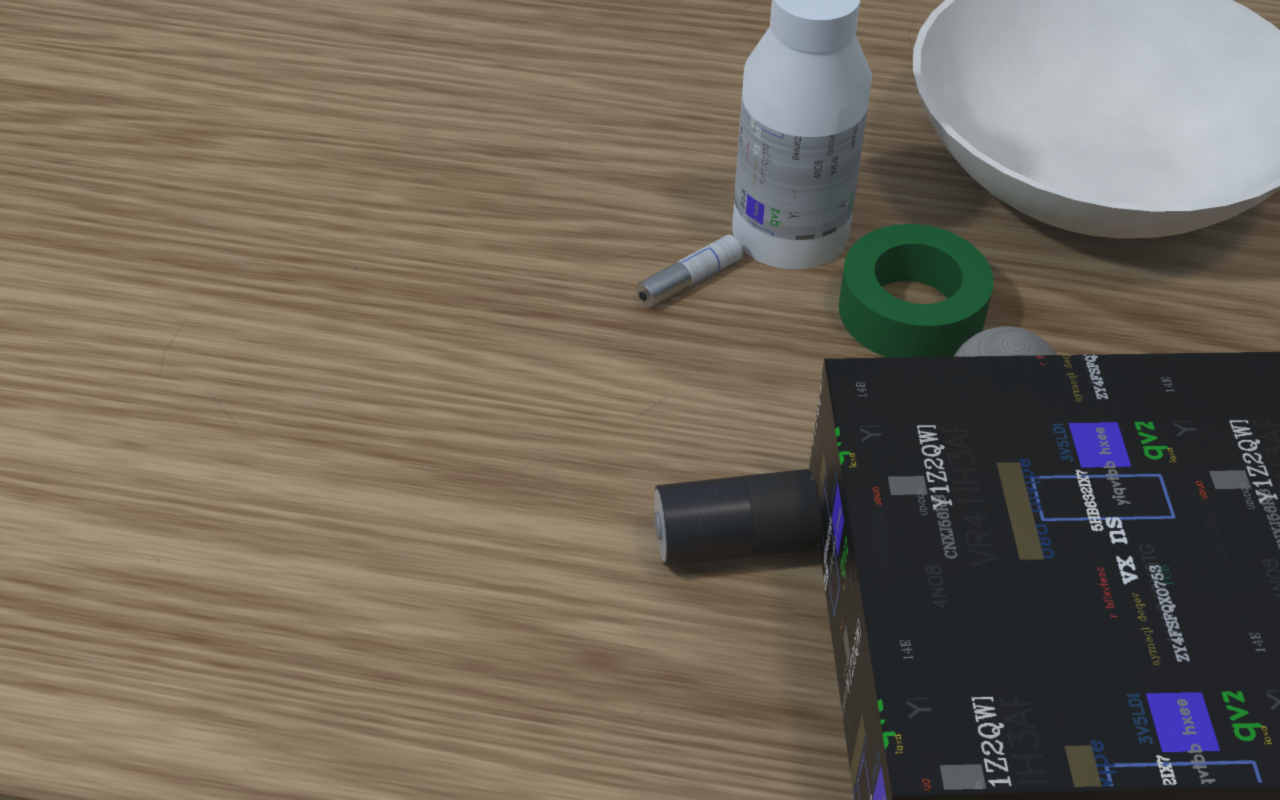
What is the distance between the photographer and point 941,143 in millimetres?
678

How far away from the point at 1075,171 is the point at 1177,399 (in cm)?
18.0

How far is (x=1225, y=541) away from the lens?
468 millimetres

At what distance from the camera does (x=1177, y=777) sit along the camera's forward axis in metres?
0.417

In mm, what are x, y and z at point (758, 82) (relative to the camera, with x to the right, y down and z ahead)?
(42, -111, 576)

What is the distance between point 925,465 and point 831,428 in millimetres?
33

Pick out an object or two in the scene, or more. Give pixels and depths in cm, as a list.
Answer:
- battery (737, 517): 51.3 cm

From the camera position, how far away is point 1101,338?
1.975 feet

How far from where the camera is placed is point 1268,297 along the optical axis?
2.029 ft

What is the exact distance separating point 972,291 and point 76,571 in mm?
321

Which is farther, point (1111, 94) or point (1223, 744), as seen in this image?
point (1111, 94)

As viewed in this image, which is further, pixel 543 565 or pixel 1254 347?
pixel 1254 347

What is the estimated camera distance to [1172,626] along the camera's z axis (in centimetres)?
44.8

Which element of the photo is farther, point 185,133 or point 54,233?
point 185,133

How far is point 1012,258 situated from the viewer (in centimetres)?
63.1

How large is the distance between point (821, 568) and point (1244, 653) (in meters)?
0.136

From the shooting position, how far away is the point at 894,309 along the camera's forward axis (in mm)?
583

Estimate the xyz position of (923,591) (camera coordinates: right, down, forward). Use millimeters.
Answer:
(79, 53, 455)
